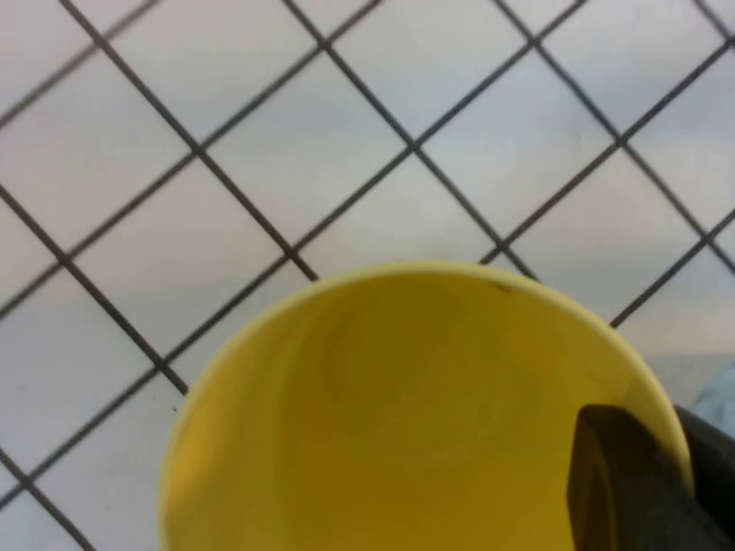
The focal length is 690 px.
<question>Depth estimate for point column 264, row 224, please. [millimeters]</question>
<answer>238 mm or so.</answer>
<question>How far is point column 732, row 257 from where the picture was taken, in millimeters?</question>
<answer>Looks like 252 mm.</answer>
<question>Give me the depth of point column 685, row 445. [millimeters]</question>
<answer>Around 92 mm.</answer>
<question>How much is the distance from point column 423, row 256 to point column 732, row 257, in millimeters?</question>
<answer>Roughly 112 mm in a straight line.</answer>
<question>Camera-to-point column 126, row 153 range, in millimeters?</question>
<answer>Somewhere near 233 mm.</answer>
<question>In the actual world, point column 126, row 153 is how far from point column 602, row 126, in millimeters?</question>
<answer>167 mm</answer>
<question>Let me know the depth of point column 602, row 126. [millimeters]</question>
<answer>253 mm from the camera.</answer>
<question>How far back from the lens is point column 423, row 256, in millimeters?</question>
<answer>It's about 243 mm away.</answer>
